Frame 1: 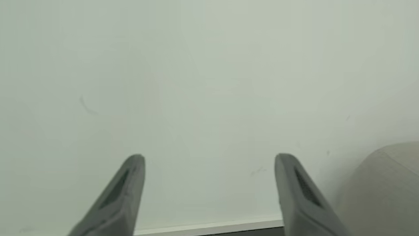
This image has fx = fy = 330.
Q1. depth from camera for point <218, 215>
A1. about 0.732 m

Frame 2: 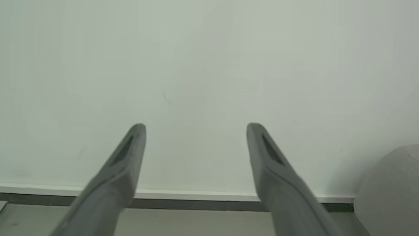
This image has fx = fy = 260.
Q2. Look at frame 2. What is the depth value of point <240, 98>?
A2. about 0.621 m

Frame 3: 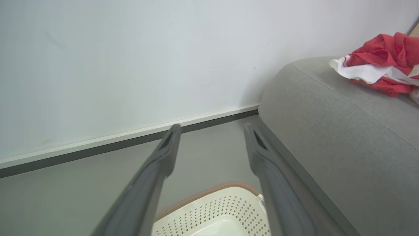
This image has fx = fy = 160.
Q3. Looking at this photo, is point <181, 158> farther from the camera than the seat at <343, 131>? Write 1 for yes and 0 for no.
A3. 1

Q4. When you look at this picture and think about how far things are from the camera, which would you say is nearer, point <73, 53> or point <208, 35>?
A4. point <73, 53>

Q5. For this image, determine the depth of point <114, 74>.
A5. about 0.382 m

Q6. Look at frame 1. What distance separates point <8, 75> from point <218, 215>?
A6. about 0.498 m

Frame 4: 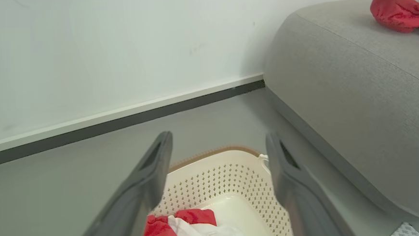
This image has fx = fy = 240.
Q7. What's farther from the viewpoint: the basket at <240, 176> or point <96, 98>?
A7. point <96, 98>

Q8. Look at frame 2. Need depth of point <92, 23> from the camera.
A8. about 0.514 m

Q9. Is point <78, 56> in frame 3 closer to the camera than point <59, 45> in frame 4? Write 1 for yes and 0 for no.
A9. 1

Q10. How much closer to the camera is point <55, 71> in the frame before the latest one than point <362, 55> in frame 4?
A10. 0.134 m

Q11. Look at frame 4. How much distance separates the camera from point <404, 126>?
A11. about 0.388 m

